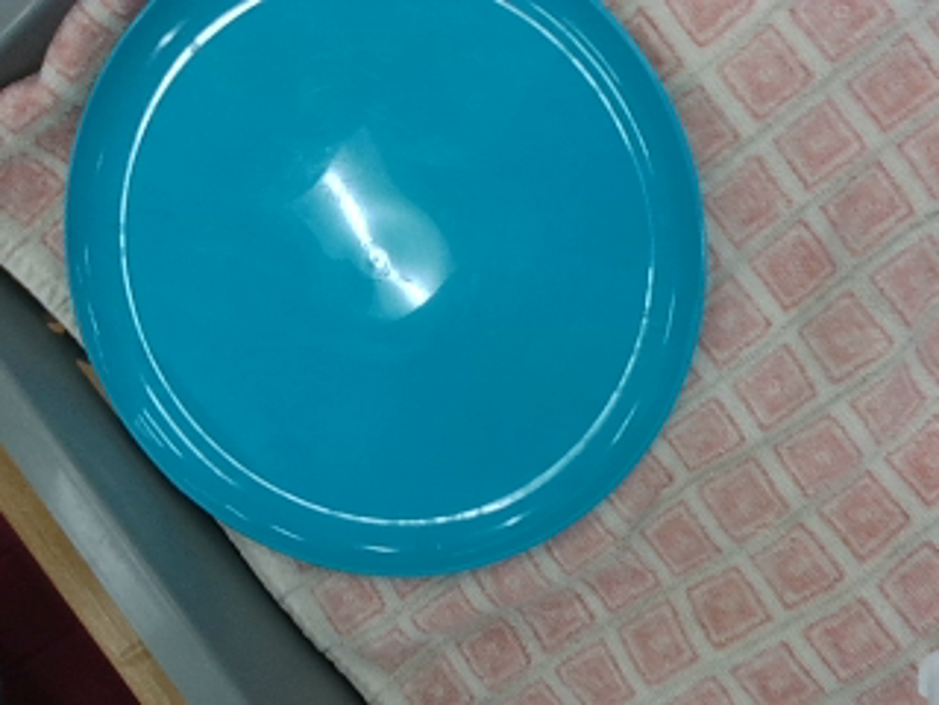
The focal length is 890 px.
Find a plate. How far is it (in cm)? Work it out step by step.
Pixel: (385, 242)
Endpoints: (74, 287), (702, 287)
Apparent size = 702 - 74 = 628 px
Real size ≈ 17.6 cm
Depth = focal length × real size / apparent size = 890 × 17.6 / 628 = 24.9 cm
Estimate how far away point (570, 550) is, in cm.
24.8
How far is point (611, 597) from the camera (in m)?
0.254
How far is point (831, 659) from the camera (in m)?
0.232
